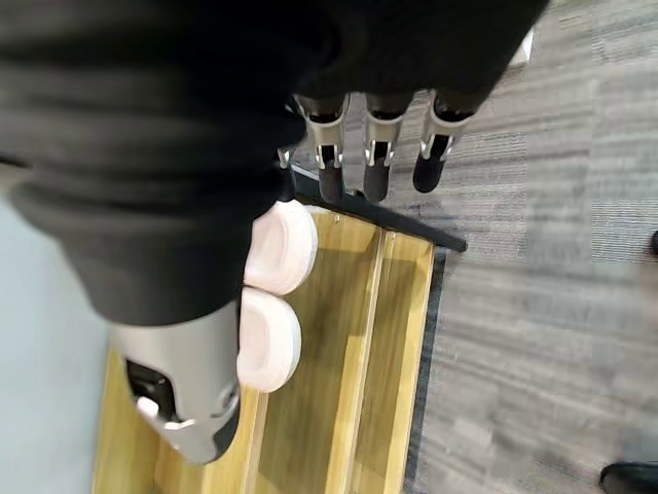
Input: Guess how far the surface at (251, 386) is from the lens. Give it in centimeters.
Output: The depth is 27.9 cm.
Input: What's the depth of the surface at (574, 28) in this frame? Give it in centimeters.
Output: Roughly 52.4 cm.
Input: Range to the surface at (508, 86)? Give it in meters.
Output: About 0.587 m from the camera.
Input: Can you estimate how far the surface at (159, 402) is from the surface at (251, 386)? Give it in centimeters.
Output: Around 23.4 cm.
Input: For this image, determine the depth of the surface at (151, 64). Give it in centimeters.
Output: It's roughly 3.8 cm from the lens.
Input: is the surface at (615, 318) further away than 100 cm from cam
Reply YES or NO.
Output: NO
